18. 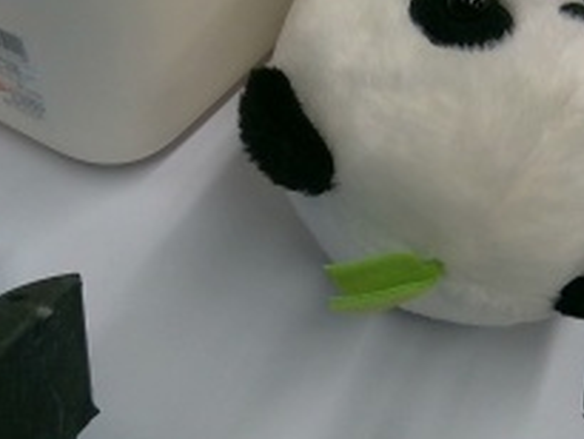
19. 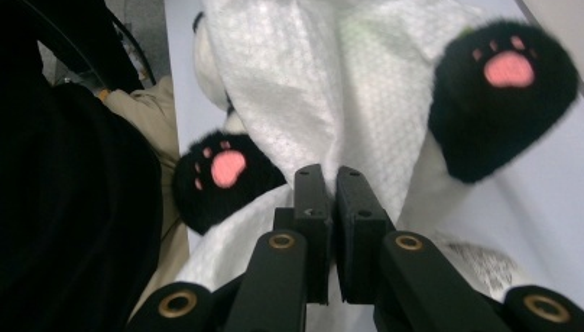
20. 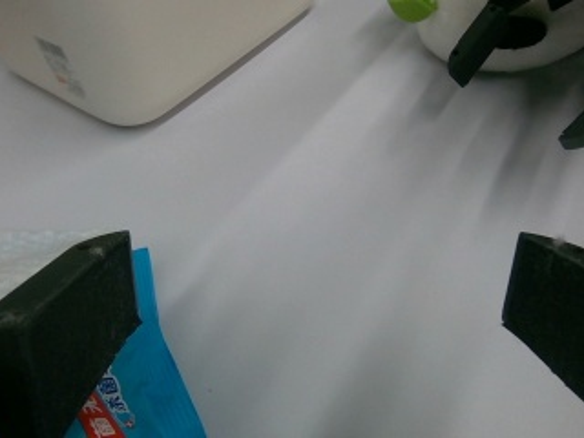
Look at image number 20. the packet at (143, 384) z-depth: 138 mm.
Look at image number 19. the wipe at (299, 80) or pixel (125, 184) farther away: Pixel (125, 184).
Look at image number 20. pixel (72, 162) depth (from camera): 250 mm.
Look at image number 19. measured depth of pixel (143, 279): 333 mm.
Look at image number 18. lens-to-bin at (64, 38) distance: 184 mm.
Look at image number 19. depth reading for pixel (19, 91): 334 mm.
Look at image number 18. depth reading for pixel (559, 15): 153 mm.
